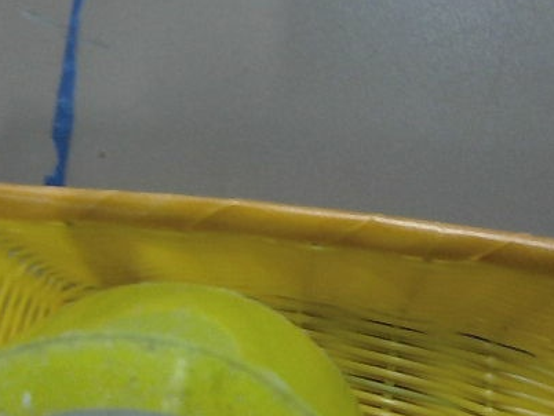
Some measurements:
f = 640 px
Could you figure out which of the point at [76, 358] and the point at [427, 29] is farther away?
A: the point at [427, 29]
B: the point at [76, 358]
A
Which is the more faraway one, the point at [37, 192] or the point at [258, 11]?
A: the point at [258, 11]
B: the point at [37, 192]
A
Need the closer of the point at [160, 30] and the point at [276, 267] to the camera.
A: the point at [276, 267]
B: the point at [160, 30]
A
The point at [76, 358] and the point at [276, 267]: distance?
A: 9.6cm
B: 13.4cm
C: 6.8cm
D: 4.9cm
B
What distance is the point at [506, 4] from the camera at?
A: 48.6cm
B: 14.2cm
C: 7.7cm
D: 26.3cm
D
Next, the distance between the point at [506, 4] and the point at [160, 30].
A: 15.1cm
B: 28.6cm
A
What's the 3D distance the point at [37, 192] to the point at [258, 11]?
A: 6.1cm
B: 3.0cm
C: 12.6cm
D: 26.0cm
C
